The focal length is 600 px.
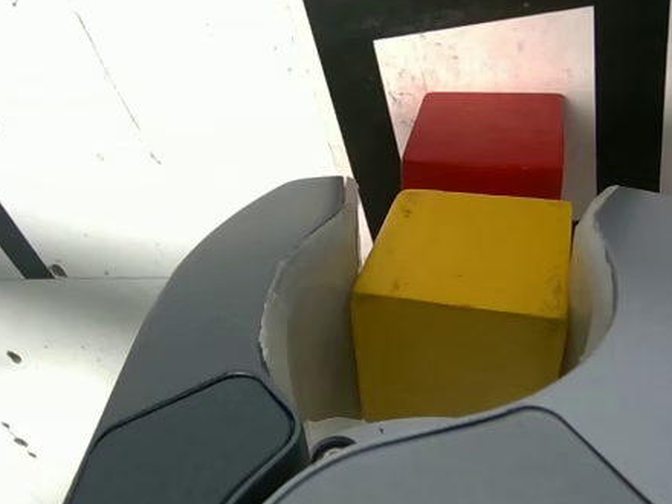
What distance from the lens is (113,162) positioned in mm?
237

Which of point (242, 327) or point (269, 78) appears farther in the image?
point (269, 78)

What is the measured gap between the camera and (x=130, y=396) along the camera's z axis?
7.5cm

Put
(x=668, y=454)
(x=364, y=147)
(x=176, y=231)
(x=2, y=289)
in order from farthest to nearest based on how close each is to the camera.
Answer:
(x=2, y=289)
(x=176, y=231)
(x=364, y=147)
(x=668, y=454)

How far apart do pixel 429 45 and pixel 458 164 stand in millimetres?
43

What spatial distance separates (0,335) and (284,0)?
278mm

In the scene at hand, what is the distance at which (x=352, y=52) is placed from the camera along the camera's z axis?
18.1 centimetres

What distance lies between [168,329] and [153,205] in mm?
173

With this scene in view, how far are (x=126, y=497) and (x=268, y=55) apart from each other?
0.153 m

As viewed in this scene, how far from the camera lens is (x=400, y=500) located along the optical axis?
5.5 cm

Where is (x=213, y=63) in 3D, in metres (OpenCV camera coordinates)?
(-0.040, -0.062, 0.196)

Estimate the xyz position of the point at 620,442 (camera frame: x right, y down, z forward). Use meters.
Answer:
(0.028, 0.019, 0.057)

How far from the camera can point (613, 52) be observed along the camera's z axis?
0.523 ft

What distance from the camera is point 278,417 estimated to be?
0.227ft

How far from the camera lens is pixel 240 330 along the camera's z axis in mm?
81

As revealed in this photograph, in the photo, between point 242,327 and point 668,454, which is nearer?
point 668,454

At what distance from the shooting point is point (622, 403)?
0.061m
